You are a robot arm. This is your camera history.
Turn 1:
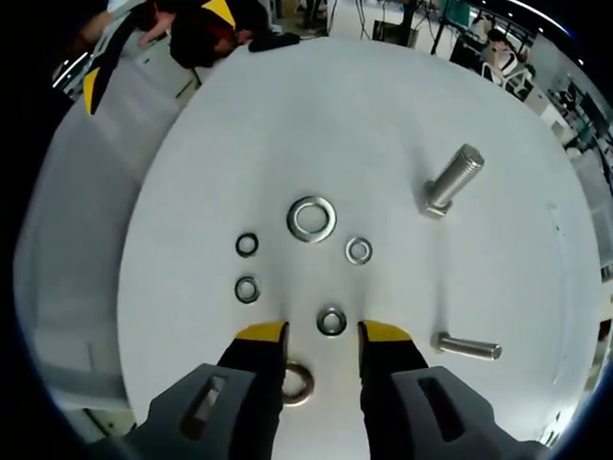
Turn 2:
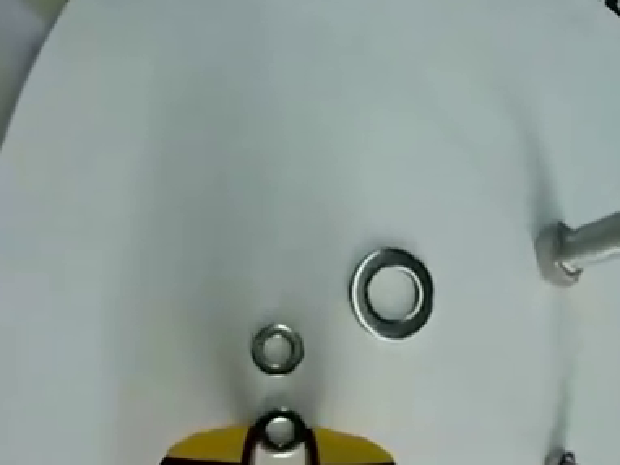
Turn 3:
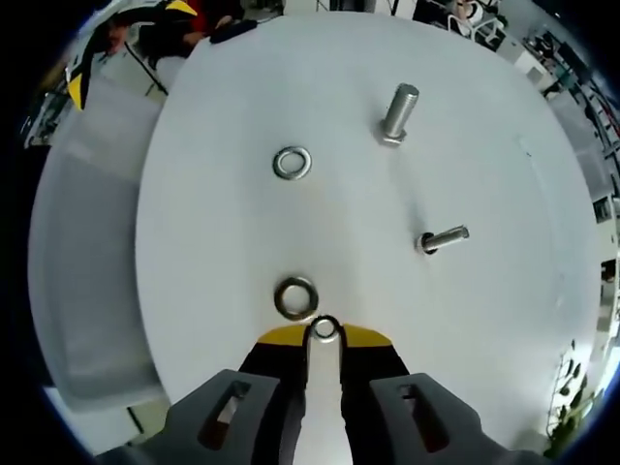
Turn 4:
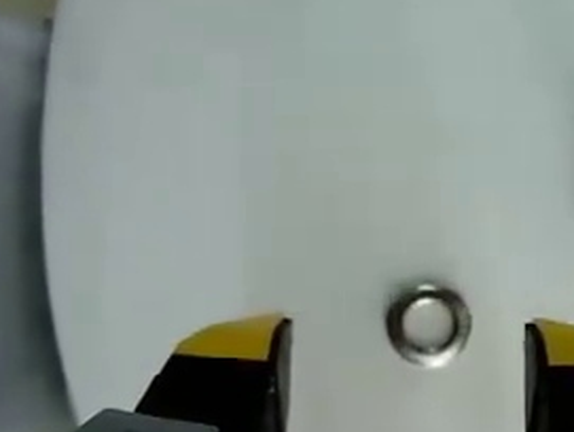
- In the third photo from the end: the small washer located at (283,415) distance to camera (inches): 4.6
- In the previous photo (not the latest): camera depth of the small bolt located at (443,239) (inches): 5.1
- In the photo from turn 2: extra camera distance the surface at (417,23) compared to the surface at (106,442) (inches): 3.4
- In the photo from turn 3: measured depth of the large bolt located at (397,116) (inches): 5.8
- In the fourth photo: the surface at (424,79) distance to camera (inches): 7.6
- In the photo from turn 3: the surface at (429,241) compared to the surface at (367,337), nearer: surface at (367,337)
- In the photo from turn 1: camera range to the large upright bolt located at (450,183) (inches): 4.5
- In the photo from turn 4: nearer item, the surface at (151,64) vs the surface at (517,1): surface at (517,1)
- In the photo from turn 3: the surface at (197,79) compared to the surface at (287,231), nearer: surface at (287,231)
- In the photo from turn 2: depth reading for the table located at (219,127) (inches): 5.8
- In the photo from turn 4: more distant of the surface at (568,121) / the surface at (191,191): surface at (191,191)
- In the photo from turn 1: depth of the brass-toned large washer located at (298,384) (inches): 4.4
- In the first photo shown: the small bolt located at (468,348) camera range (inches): 3.3
